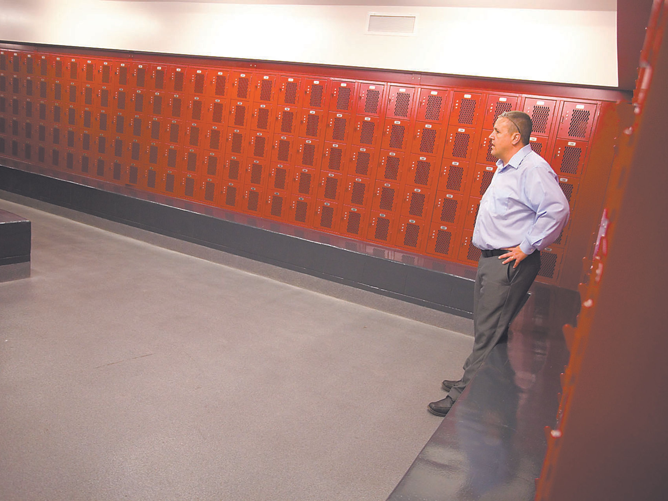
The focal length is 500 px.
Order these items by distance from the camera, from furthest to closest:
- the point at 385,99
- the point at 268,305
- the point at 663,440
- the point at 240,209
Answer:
the point at 240,209 > the point at 385,99 > the point at 268,305 > the point at 663,440

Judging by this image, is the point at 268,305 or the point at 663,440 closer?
the point at 663,440

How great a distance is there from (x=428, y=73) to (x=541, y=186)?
2830mm

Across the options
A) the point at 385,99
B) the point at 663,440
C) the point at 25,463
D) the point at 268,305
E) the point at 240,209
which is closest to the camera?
the point at 663,440

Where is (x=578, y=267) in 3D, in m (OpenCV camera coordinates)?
(2.03, 0.14, 4.21)

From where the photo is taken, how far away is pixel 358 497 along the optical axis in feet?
6.27

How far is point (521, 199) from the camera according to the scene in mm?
2199

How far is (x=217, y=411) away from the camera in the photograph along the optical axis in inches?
93.5

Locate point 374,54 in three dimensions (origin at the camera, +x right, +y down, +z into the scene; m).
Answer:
(0.39, -1.88, 4.82)

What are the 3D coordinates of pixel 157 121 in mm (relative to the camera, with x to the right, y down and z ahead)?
(-2130, -1557, 6022)

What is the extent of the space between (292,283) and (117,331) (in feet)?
5.85

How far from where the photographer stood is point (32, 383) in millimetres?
2378

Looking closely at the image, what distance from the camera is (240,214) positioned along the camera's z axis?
5446mm

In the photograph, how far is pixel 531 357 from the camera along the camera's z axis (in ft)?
7.58

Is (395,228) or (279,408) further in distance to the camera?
(395,228)

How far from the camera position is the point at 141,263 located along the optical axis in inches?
182

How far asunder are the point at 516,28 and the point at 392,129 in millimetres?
1333

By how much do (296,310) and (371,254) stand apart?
2.81 ft

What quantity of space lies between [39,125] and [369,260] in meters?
5.48

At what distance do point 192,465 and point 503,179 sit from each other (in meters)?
1.78

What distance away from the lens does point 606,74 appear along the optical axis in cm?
402

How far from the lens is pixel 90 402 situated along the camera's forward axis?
2.29 meters

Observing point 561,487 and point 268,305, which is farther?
point 268,305
